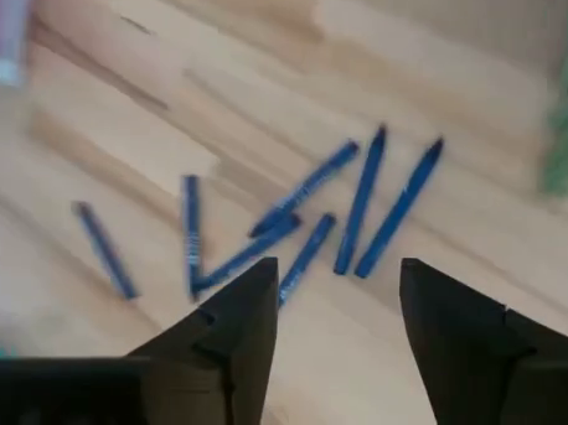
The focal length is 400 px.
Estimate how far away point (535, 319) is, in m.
0.202
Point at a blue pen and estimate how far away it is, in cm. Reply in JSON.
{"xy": [426, 166], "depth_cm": 21.6}
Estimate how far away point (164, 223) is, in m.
0.283
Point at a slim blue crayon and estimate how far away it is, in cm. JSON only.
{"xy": [101, 240], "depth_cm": 30.5}
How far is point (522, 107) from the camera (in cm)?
19.6
